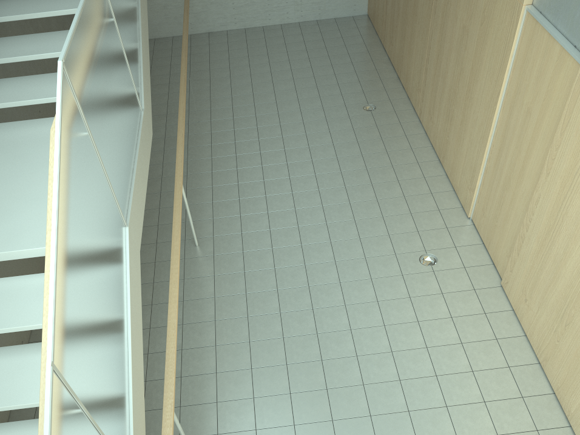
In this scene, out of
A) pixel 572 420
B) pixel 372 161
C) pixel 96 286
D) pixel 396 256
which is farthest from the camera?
pixel 372 161

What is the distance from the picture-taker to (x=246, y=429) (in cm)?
400

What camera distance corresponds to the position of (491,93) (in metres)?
5.39

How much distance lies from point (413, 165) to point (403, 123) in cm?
100

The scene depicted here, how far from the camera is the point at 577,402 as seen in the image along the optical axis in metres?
3.77

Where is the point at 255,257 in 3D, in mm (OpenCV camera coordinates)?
(-371, 424, 5714)

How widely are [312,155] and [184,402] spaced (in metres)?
3.95

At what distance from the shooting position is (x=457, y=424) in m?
3.92

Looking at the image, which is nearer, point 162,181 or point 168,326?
point 168,326

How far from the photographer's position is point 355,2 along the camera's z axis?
10579 mm

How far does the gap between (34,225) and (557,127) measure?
385 centimetres

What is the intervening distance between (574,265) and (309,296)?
7.74ft

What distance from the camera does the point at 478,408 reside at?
4.03 m

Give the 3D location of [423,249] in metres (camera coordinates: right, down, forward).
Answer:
(1.43, 0.34, 5.64)

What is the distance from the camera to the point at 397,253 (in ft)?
18.4

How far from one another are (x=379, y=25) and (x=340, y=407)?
24.2ft

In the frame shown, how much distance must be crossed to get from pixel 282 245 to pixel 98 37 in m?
2.75

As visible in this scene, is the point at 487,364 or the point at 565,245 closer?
the point at 565,245

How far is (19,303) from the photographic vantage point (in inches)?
131

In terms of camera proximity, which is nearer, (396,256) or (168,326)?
(168,326)

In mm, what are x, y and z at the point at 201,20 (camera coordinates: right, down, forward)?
(-1558, -3283, 10465)

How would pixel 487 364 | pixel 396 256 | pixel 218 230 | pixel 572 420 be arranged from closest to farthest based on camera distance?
pixel 572 420 < pixel 487 364 < pixel 396 256 < pixel 218 230

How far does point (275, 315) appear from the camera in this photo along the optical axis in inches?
197
